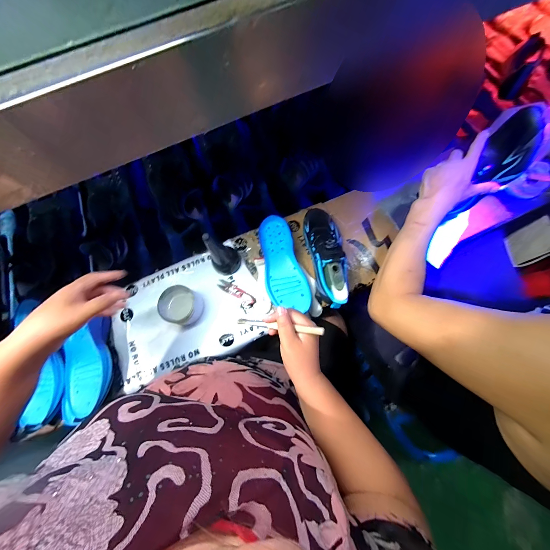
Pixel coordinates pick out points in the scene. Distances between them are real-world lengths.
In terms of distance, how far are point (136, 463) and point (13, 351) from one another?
0.233 m

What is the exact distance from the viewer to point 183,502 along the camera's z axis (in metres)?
0.187

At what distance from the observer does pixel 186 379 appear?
15.46 inches

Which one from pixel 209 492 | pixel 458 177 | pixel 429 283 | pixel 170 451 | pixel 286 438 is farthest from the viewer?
pixel 429 283

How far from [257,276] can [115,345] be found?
1.196 feet

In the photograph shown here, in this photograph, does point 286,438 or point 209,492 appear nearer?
point 209,492

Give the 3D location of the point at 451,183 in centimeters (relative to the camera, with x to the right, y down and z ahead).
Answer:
(32.6, -16.9, 45.0)

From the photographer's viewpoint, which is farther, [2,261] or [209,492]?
[2,261]

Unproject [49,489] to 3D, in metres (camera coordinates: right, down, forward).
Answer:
(-0.155, 0.147, 0.167)

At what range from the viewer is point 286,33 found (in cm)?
67.6

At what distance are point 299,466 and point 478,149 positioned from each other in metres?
0.587

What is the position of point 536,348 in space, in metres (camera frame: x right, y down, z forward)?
(0.267, 0.075, 0.248)

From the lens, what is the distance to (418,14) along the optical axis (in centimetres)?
61.7

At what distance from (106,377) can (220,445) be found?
0.408 m

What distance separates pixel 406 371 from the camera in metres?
0.586

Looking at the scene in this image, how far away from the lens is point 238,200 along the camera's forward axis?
670 millimetres

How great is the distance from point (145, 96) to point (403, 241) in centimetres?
65.1

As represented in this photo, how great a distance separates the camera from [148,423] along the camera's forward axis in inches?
9.69

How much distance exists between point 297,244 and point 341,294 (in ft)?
0.639

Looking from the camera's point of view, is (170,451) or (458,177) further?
(458,177)

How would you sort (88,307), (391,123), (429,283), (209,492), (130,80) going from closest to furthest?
1. (209,492)
2. (88,307)
3. (130,80)
4. (429,283)
5. (391,123)

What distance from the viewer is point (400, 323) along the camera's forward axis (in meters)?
0.397

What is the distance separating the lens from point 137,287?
0.600m
